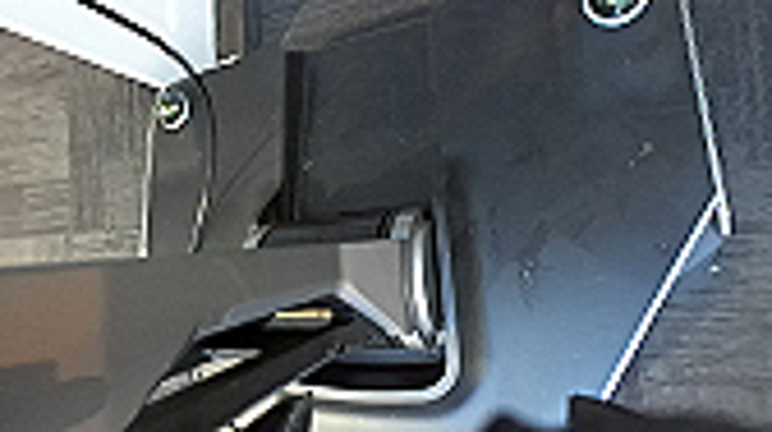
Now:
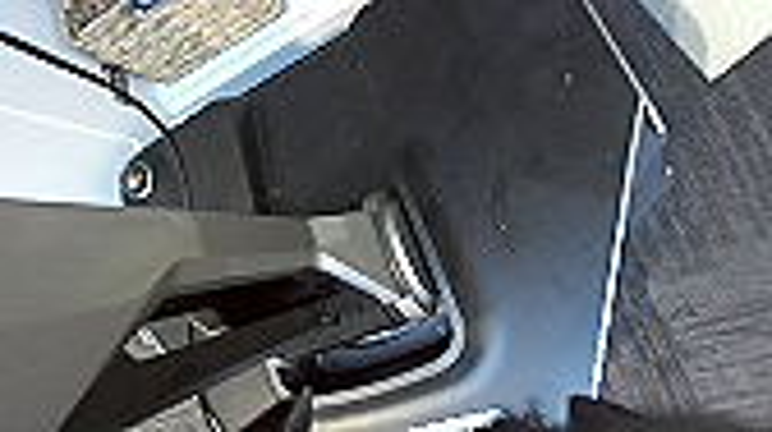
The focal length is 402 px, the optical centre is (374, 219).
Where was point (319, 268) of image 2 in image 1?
[339, 297]
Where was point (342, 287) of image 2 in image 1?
[357, 317]
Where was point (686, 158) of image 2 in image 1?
[731, 241]
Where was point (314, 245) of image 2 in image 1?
[340, 275]
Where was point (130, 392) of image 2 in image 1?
out of view
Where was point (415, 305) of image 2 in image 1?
[418, 340]
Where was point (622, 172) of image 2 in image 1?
[670, 265]
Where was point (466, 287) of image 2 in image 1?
[472, 328]
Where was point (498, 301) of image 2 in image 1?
[500, 350]
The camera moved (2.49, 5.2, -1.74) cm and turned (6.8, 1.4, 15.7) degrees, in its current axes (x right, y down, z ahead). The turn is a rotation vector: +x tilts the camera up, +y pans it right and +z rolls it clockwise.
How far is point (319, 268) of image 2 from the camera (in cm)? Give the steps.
Same point in image 1: (339, 297)
Lens distortion: small
With the camera's turn undone = (339, 297) rotated by (-6.8, -1.4, -15.7) degrees = (358, 356)
Disparity in y = 356 − 268 = 88 px
Pixels from centre = 356 − 219 = 137 px
Depth = (focal length × move down − pixels from centre × move ahead) ÷ disparity = (402 × 5.2 − 137 × (-1.74)) ÷ 88 = (2090.4 − (-238.38)) ÷ 88 = 2328.78 ÷ 88 = 26.5 cm
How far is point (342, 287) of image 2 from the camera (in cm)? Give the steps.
Same point in image 1: (357, 317)
Lens distortion: small
With the camera's turn undone = (357, 317) rotated by (-6.8, -1.4, -15.7) degrees = (381, 371)
Disparity in y = 371 − 287 = 84 px
Pixels from centre = 371 − 219 = 152 px
Depth = (focal length × move down − pixels from centre × move ahead) ÷ disparity = (402 × 5.2 − 152 × (-1.74)) ÷ 84 = (2090.4 − (-264.48)) ÷ 84 = 2354.88 ÷ 84 = 28.0 cm
